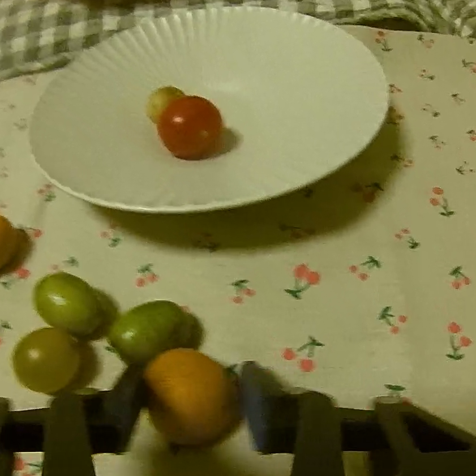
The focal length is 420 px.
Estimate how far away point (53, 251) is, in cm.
22.9
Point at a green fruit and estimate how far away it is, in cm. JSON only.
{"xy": [67, 300], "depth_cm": 18.3}
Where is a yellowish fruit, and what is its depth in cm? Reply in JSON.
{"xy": [192, 400], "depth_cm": 12.7}
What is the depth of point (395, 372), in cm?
15.8
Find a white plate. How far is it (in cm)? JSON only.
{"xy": [299, 93], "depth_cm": 24.5}
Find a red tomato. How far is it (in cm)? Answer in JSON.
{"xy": [189, 127], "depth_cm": 22.1}
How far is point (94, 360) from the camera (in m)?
0.188
